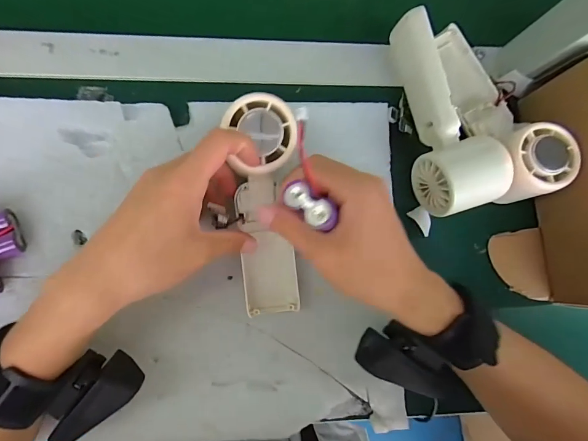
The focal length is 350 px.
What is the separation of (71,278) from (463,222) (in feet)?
1.047

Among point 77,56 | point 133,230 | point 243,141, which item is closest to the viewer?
point 133,230

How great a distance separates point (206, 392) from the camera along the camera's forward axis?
0.887ft

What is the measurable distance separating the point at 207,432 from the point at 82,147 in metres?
0.252

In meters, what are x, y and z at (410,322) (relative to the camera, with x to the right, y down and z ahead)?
(0.075, 0.068, 0.239)

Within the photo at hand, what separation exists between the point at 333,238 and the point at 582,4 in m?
0.270

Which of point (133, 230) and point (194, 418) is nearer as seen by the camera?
point (133, 230)

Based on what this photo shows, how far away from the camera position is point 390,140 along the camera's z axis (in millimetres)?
332

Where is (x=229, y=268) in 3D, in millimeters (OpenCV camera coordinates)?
(-56, 41, 292)

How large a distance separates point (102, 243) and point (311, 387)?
20.1 centimetres

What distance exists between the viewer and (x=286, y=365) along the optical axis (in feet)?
0.940

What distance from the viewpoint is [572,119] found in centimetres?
32.1

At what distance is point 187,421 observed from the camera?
10.29 inches

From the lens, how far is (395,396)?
0.309 metres

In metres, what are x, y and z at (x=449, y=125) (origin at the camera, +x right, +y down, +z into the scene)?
(0.122, -0.075, 0.306)

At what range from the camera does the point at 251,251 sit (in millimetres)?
268

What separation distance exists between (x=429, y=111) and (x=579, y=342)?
0.596 metres

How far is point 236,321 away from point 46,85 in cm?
25.9

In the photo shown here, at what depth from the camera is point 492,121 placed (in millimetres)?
332

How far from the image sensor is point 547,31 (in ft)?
1.088

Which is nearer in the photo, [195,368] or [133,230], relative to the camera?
[133,230]

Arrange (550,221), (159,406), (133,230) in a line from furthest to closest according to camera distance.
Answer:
(550,221)
(159,406)
(133,230)
